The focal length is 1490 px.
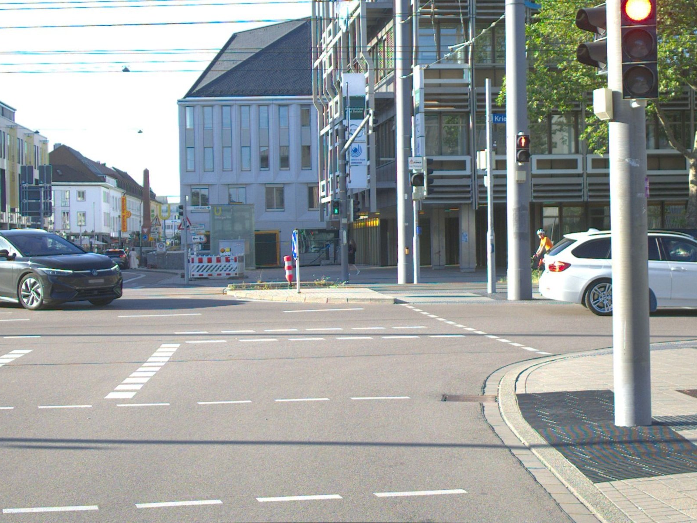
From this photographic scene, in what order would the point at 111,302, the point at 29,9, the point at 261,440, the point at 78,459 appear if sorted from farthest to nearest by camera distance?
the point at 29,9
the point at 111,302
the point at 261,440
the point at 78,459

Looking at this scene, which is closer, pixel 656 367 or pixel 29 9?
pixel 656 367

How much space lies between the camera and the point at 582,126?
67.7m

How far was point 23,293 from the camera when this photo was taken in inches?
1137

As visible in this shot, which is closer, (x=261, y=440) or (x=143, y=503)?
(x=143, y=503)

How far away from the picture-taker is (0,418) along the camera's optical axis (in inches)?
478

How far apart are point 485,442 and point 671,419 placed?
179 centimetres

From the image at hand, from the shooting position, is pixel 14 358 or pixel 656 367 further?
pixel 14 358

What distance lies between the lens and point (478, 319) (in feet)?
80.7

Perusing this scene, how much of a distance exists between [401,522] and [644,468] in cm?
212

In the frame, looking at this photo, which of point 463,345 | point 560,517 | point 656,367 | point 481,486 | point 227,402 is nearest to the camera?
point 560,517

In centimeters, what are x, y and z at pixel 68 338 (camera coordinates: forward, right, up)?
(2147, -404, -110)

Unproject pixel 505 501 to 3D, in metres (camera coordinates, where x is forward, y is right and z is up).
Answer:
(8.52, 0.89, -1.36)

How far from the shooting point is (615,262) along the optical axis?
2550 centimetres

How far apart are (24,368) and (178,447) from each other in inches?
271

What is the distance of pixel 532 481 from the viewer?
911 cm

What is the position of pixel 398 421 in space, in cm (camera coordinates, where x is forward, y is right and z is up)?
(1209, 40, -128)

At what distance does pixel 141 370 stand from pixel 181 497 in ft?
26.6

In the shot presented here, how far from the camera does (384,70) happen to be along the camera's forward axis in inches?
2634

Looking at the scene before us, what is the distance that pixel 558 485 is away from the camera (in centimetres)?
903

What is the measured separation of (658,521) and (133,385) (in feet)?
25.9

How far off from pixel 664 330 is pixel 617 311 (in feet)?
12.5

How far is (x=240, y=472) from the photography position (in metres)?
9.45
